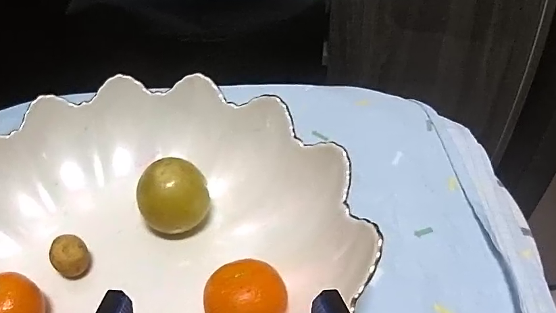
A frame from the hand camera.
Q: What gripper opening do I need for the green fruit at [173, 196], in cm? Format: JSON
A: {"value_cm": 4.5}
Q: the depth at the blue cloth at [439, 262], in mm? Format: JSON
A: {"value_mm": 241}
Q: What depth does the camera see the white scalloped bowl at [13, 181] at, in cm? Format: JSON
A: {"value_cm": 27.9}
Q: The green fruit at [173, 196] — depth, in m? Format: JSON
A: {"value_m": 0.249}
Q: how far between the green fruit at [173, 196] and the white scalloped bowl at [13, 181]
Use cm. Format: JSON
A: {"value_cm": 12.8}
